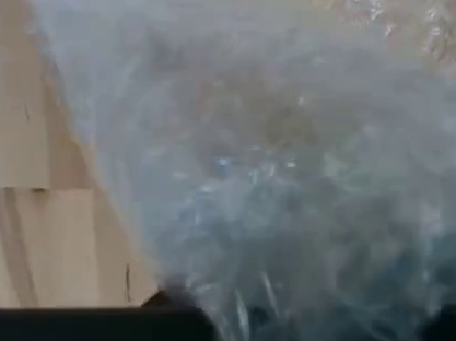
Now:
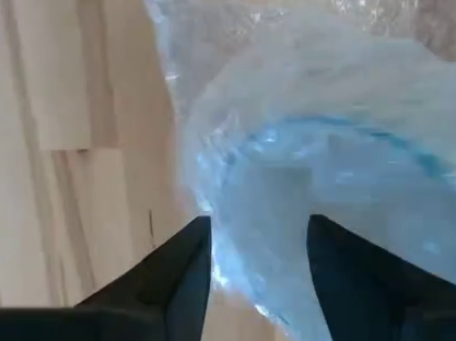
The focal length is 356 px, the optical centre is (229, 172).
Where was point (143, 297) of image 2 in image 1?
on the gripper
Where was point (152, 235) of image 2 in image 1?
[132, 292]
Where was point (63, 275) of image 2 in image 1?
out of view
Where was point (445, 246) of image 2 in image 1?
out of view
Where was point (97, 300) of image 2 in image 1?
on the gripper
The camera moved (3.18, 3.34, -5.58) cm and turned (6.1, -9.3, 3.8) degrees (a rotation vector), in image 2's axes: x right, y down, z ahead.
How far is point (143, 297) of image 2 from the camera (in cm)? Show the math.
Match in image 1: it moves with the camera, so can't triangulate
Depth ≈ 5.8 cm
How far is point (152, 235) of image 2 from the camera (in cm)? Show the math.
Match in image 1: (132, 292)
Lens distortion: small
Corrected for the turn = (132, 292) rotated by (-6.1, 9.3, -3.8) degrees = (199, 336)
Parallax in y = 336 − 235 = 101 px
Pixels from centre = 336 − 172 = 164 px
Depth = (focal length × move down − pixels from centre × move ahead) / parallax = (356 × 3.34 − 164 × (-5.58)) / 101 = (1189.04 − (-915.12)) / 101 = 2104.16 / 101 = 20.8 cm
